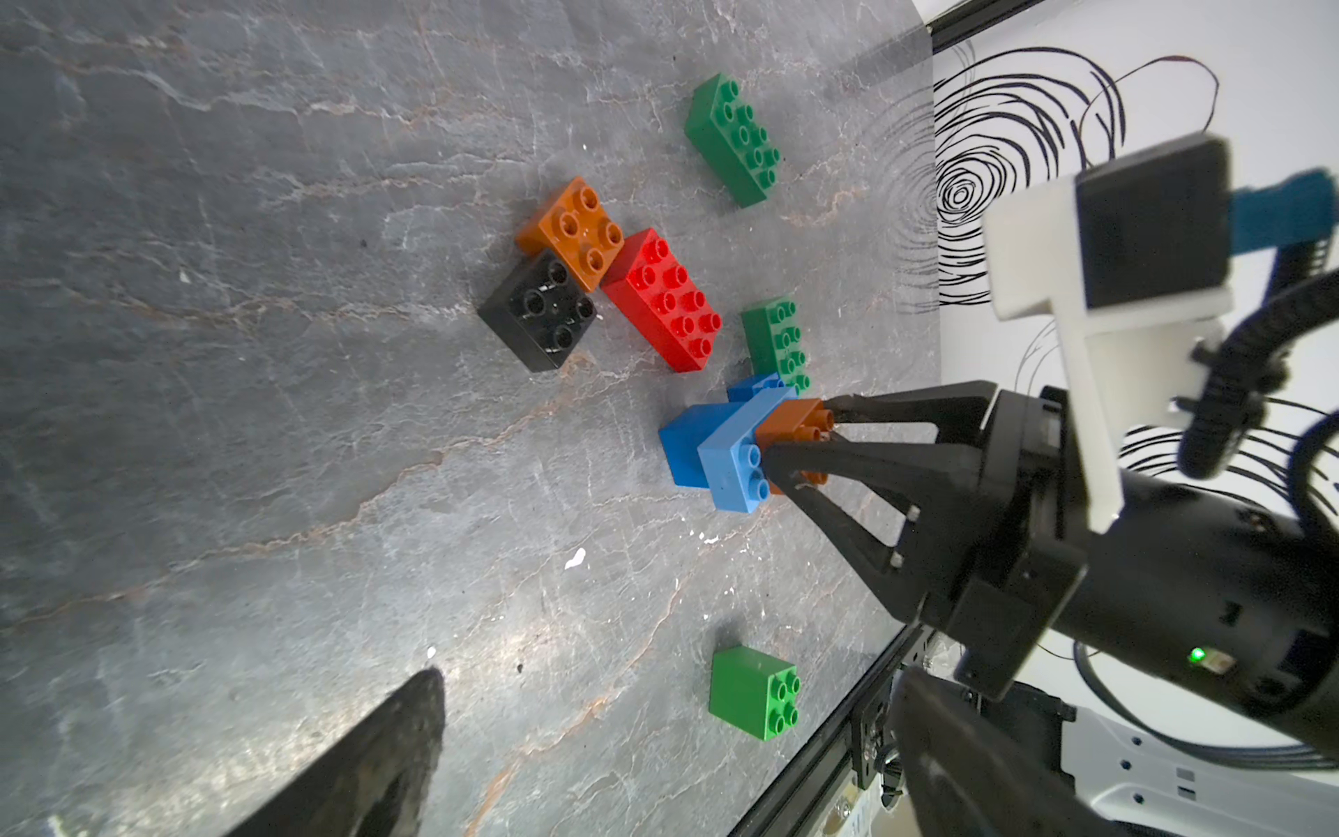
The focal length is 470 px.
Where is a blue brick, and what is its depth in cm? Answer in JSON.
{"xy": [727, 455], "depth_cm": 20.4}
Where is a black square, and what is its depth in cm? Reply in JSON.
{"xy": [537, 312], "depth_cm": 17.2}
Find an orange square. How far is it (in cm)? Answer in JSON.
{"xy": [569, 228], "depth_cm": 18.4}
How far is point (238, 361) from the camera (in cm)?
12.9
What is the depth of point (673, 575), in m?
0.26
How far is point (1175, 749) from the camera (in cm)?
33.9
